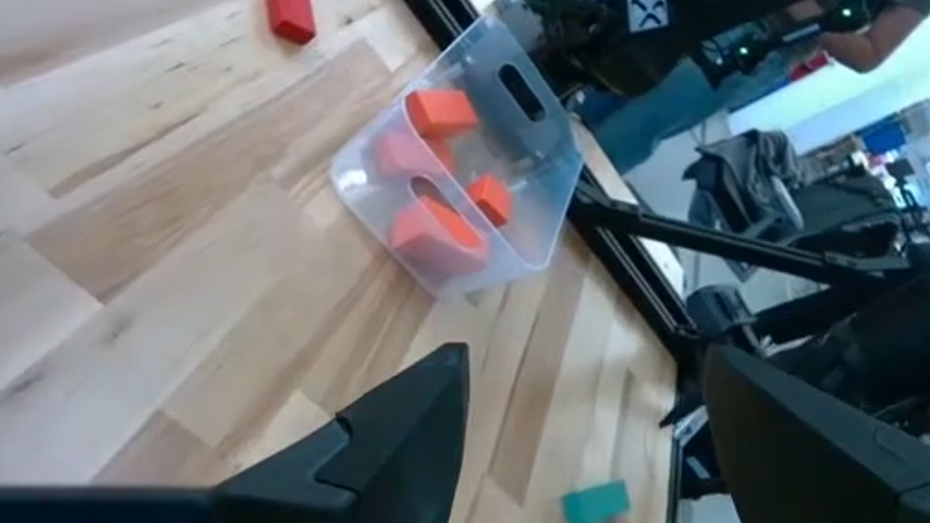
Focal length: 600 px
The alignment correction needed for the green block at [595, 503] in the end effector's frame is 2.9 cm right and 26.5 cm down.
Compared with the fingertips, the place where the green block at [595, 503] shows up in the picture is lower.
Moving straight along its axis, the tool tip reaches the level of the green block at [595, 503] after 26.9 cm.
